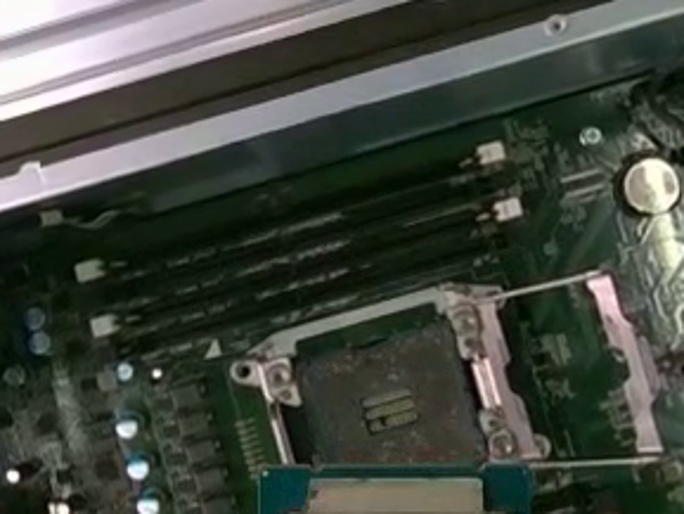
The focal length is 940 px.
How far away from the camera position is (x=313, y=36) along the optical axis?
0.197 metres

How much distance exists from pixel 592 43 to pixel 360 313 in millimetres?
163

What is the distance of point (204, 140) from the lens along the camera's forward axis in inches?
7.74

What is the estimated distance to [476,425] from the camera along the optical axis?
339 millimetres

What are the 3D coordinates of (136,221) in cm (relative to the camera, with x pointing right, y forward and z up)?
(-7.5, 34.4, 1.3)

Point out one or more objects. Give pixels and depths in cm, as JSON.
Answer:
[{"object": "cpu cover", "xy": [628, 354], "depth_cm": 34.2}]

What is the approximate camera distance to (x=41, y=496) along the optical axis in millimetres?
343

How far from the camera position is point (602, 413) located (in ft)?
1.122

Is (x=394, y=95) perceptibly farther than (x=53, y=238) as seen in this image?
No

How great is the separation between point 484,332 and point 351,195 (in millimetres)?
68

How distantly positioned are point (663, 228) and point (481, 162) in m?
0.073

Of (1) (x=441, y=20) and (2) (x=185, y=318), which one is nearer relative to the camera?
(1) (x=441, y=20)

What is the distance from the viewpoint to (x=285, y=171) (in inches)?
13.41

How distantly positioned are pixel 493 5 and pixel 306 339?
173mm

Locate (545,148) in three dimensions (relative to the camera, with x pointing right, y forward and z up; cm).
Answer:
(7.5, 34.5, 4.0)

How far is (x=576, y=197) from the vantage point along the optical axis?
0.344 metres

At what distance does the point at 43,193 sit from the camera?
19.8cm
